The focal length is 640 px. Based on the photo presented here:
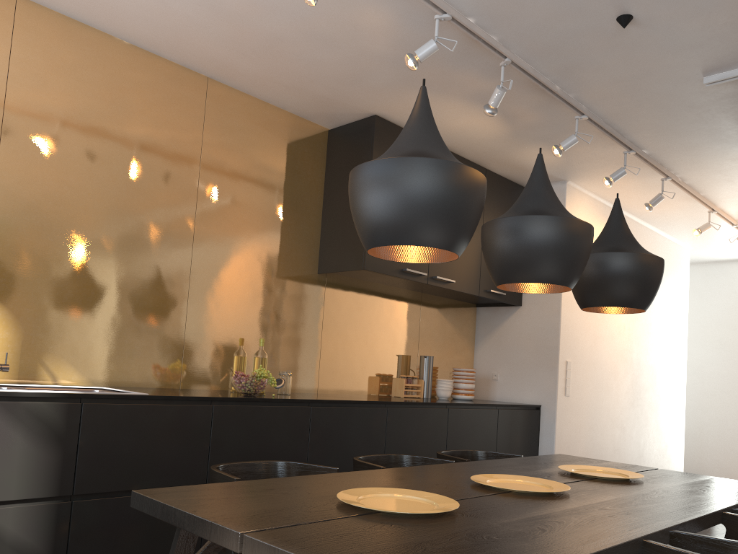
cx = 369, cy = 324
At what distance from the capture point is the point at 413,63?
3.01 meters

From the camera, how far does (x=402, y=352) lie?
5.16m

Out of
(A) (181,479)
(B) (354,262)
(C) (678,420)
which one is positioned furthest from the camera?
(C) (678,420)

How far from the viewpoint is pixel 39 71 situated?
3210 millimetres

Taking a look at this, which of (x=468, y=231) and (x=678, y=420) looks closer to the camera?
(x=468, y=231)

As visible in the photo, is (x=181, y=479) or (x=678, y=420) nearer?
(x=181, y=479)

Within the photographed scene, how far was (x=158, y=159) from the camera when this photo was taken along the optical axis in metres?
3.66

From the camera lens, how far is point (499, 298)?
5.32 meters

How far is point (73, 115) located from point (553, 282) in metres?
2.62

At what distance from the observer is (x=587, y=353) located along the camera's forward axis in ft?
18.5

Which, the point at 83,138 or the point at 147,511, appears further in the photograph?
the point at 83,138

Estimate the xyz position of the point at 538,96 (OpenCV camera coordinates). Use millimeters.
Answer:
(1022, -1381, 3853)

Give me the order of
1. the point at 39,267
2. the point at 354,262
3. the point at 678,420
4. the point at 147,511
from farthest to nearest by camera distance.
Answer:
1. the point at 678,420
2. the point at 354,262
3. the point at 39,267
4. the point at 147,511

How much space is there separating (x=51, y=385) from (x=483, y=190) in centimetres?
234

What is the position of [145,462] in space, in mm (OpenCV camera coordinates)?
(-1001, 618, 2861)

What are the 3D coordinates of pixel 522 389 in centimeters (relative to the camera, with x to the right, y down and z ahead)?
(132, 55, 548)

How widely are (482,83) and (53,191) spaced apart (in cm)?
244

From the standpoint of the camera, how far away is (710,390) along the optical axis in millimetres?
8121

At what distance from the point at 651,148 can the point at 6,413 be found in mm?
4313

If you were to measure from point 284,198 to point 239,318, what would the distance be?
0.89 metres

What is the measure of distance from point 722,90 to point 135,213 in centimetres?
339

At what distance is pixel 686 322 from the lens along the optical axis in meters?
7.47

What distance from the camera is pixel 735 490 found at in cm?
260
